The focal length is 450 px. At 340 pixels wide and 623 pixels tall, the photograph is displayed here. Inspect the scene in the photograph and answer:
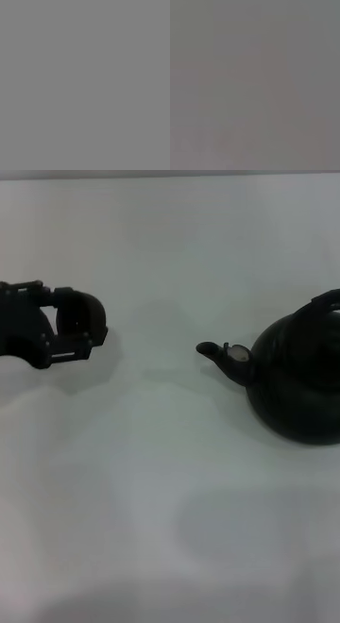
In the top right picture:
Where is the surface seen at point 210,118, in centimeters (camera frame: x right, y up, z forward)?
(-3.8, -2.9, 38.2)

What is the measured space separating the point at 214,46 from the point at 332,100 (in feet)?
0.382

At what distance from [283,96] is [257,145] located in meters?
0.050

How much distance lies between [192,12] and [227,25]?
3.0 cm

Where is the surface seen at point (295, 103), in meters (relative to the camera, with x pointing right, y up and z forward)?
(0.035, -0.016, 0.395)

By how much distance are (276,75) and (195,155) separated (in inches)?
3.89

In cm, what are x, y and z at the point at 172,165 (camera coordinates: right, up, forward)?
(-7.2, -7.1, 38.9)

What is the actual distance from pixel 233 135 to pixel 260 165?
4.1 centimetres

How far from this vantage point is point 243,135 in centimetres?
39.4

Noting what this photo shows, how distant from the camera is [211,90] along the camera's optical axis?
374 mm

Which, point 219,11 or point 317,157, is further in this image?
point 317,157

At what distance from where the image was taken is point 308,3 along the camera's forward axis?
14.42 inches

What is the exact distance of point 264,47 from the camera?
1.218ft

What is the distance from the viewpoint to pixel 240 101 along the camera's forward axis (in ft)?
1.256

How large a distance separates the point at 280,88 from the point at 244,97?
0.032m

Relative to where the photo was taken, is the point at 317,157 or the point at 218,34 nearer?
the point at 218,34

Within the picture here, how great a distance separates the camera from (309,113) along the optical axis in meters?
0.401

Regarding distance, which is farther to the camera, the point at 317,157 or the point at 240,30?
the point at 317,157

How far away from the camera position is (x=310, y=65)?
0.386 metres

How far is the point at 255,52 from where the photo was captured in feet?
1.217

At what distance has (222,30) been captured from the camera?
35.8 centimetres
